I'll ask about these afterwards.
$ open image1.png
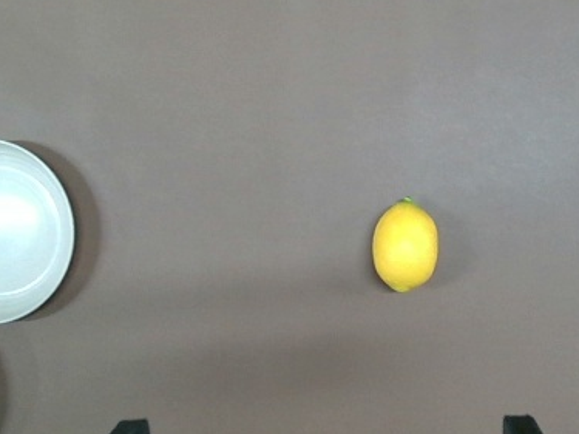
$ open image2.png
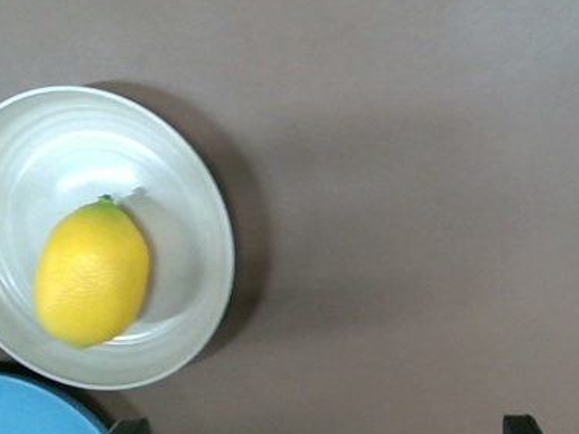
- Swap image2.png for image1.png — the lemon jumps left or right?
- Right
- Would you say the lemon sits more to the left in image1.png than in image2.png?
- No
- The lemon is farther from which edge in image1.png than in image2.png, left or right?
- Left
